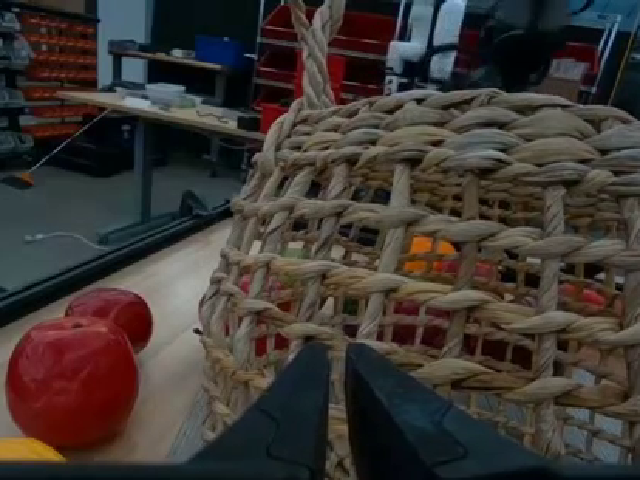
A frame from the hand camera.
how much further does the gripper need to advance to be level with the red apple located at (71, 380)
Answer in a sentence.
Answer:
In the gripper's forward direction, the gap from the tips to the red apple located at (71, 380) measures 0.151 metres.
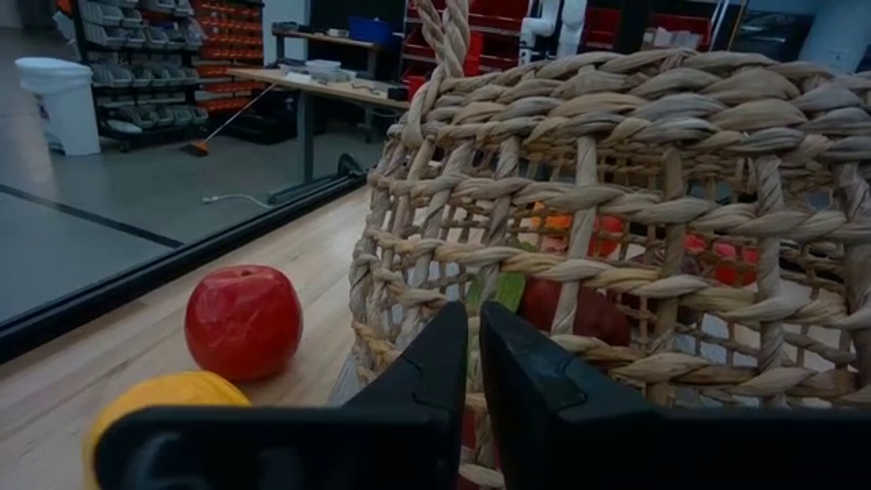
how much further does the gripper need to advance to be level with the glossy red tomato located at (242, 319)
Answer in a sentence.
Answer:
In the gripper's forward direction, the gap from the tips to the glossy red tomato located at (242, 319) measures 0.165 metres.
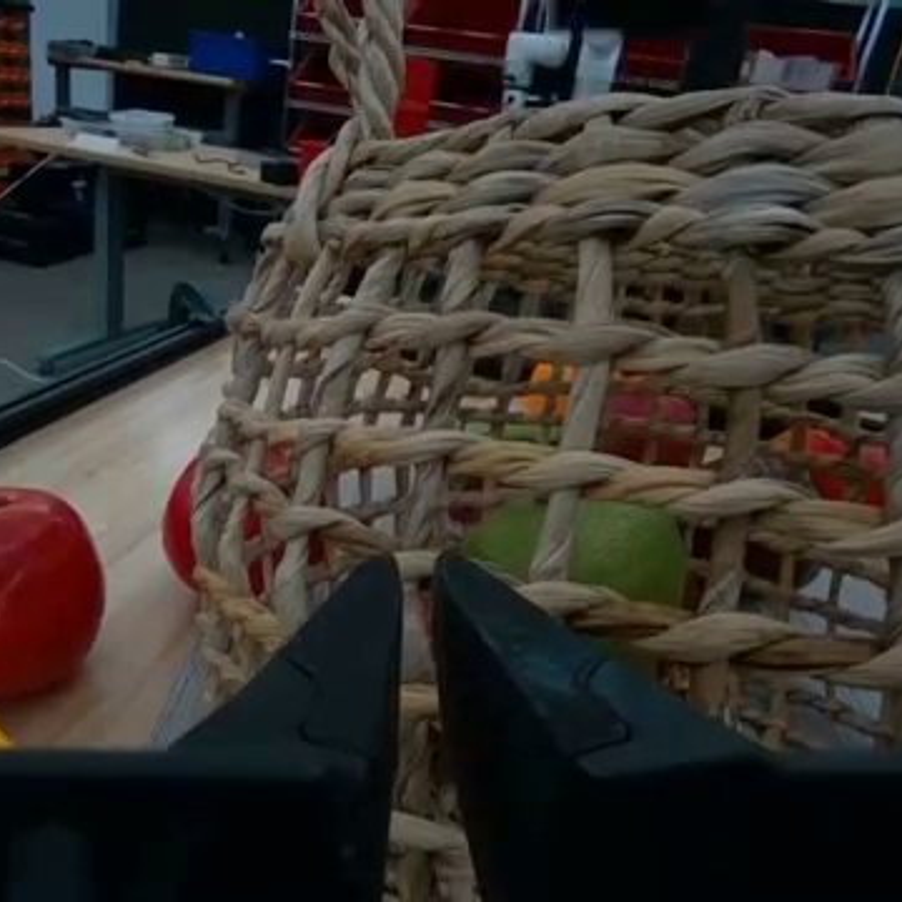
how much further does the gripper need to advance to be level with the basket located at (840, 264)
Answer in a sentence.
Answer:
In the gripper's forward direction, the gap from the tips to the basket located at (840, 264) measures 0.030 metres.
